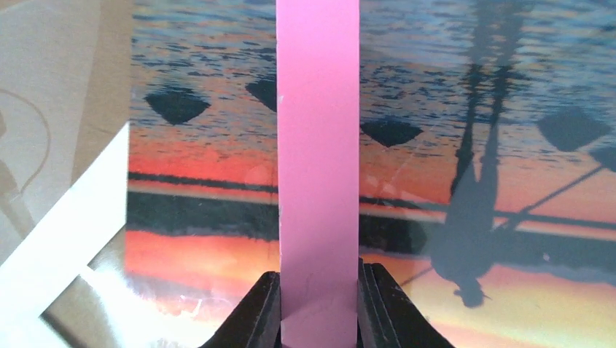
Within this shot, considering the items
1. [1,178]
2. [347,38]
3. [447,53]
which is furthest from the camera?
[1,178]

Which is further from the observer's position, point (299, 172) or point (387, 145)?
point (387, 145)

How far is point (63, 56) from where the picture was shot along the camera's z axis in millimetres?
114

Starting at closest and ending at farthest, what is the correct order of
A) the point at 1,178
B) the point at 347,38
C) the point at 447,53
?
the point at 347,38
the point at 447,53
the point at 1,178

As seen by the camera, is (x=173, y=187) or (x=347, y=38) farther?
(x=173, y=187)

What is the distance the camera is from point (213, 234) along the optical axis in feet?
0.373

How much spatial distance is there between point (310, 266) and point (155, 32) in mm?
95

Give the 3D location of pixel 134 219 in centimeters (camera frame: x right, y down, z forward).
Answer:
(-6.4, 1.7, 11.6)

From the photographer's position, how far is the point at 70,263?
120mm

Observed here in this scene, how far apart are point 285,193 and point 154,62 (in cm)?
7.2

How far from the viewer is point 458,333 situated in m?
0.109

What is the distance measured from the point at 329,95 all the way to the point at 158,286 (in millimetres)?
96

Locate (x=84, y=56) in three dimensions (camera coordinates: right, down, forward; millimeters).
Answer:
(-81, -43, 113)

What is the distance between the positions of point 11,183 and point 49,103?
35 mm

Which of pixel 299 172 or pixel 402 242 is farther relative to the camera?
pixel 402 242

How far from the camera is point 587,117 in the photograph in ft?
0.324

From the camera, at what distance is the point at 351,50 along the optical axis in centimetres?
7.9

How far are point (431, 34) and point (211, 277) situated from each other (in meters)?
0.113

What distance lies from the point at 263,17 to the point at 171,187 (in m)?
0.068

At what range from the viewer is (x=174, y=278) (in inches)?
4.58

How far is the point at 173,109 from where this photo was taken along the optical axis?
4.37 inches

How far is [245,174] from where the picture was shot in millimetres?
111

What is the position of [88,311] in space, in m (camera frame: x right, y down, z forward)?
(-0.086, 0.054, 0.121)
